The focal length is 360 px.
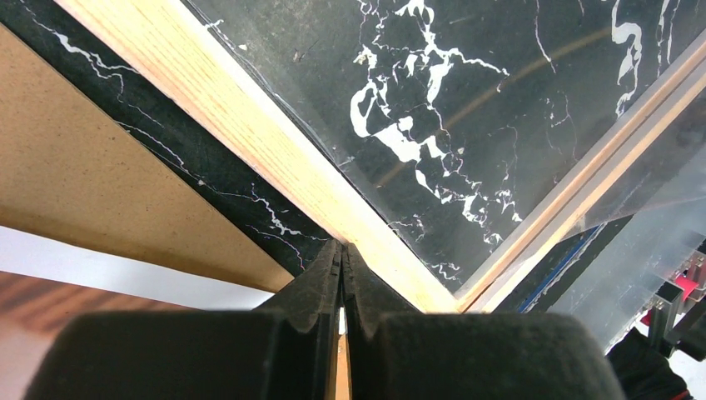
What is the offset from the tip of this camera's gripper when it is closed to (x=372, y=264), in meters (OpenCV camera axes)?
(0.014, 0.010, 0.017)

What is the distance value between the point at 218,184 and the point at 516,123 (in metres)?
0.16

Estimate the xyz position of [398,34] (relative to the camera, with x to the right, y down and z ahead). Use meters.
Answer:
(0.020, -0.065, 0.137)

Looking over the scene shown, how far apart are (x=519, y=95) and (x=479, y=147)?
34mm

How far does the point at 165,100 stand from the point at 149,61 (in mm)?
14

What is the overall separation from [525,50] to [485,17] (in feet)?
0.12

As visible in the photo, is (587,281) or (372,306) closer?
(372,306)

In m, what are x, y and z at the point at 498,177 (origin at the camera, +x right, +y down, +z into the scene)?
(0.091, -0.015, 0.215)

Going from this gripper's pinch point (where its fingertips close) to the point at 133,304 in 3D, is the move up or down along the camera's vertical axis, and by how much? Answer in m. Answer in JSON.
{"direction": "down", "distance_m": 0.019}

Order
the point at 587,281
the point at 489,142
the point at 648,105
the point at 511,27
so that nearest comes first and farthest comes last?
1. the point at 511,27
2. the point at 489,142
3. the point at 648,105
4. the point at 587,281

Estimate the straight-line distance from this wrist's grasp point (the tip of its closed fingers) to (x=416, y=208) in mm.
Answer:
59

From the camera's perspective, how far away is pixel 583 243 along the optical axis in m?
0.34

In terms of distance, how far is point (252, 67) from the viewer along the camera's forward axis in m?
0.12

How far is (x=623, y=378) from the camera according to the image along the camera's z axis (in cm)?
90.7

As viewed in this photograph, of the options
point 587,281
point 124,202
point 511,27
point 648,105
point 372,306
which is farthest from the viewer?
point 587,281

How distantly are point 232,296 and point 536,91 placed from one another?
0.613 feet

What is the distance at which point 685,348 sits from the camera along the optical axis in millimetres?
815

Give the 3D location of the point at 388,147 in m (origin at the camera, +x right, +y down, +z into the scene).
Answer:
(0.019, -0.025, 0.161)

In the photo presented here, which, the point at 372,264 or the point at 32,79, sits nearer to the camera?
the point at 32,79

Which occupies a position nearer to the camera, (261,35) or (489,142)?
(261,35)

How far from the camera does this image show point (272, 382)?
33 mm

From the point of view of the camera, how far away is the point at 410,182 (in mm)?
179

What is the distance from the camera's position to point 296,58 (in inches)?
4.79

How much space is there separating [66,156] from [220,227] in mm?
51

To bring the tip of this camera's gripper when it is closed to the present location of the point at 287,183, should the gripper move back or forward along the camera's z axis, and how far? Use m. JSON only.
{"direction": "back", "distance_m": 0.024}

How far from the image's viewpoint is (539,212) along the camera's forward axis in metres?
0.26

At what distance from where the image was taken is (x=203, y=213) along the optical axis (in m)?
0.13
